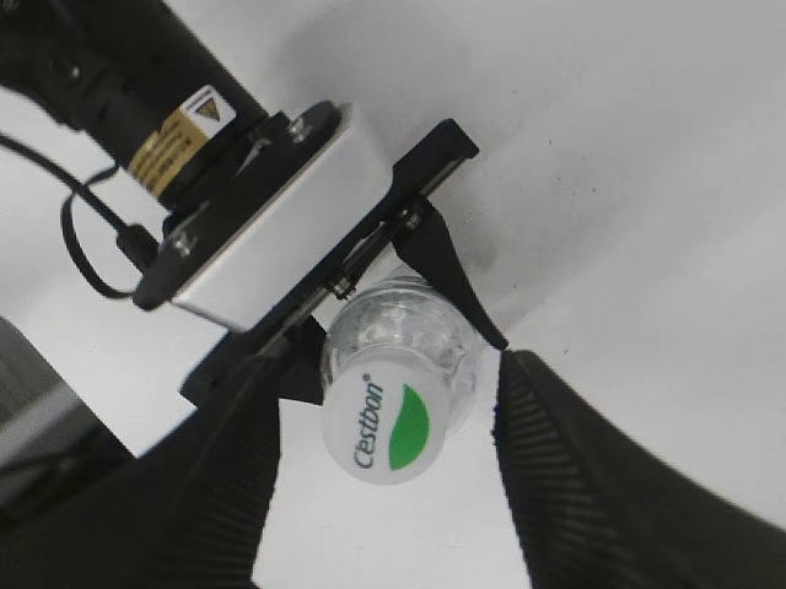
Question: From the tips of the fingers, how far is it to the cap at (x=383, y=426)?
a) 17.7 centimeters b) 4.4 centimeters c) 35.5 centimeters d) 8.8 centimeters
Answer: b)

